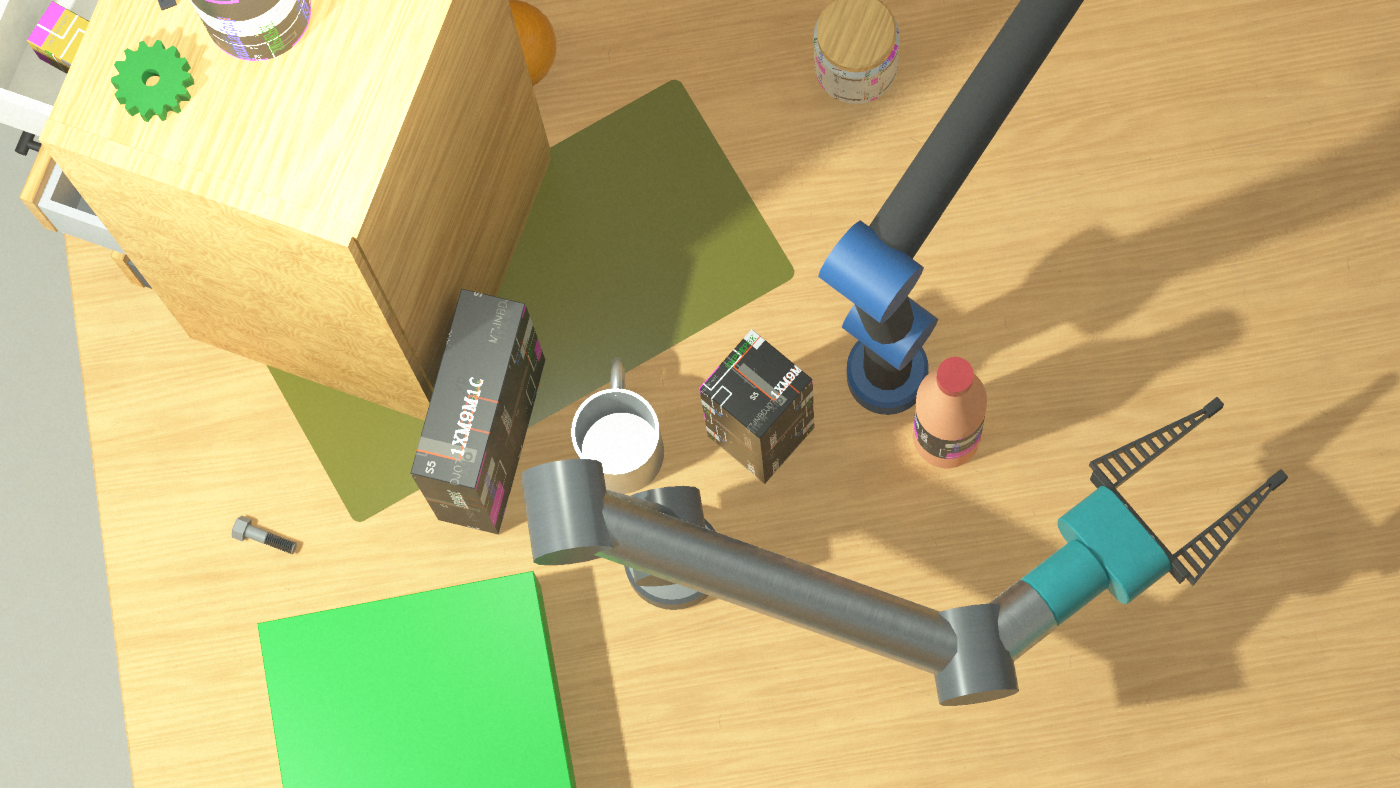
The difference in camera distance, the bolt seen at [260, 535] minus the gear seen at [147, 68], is 52 centimeters.
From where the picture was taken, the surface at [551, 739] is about 289 centimeters away.
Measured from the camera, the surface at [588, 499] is 270 centimeters away.
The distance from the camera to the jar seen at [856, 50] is 299 centimeters.
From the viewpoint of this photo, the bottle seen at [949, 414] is 285 centimeters away.
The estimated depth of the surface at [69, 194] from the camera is 292 centimeters.
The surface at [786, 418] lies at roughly 287 centimeters from the camera.
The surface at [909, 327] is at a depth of 280 centimeters.
